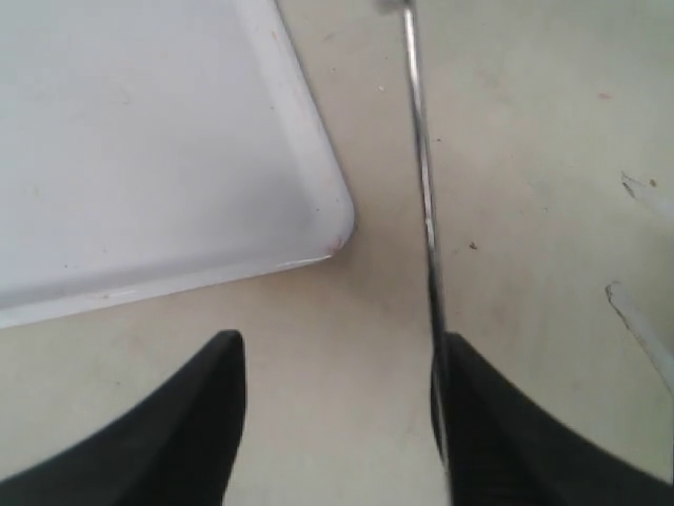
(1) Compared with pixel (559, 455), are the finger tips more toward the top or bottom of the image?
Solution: Top.
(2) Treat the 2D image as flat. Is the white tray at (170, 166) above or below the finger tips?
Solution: Above.
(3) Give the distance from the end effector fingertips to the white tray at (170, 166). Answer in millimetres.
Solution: ~161 millimetres.
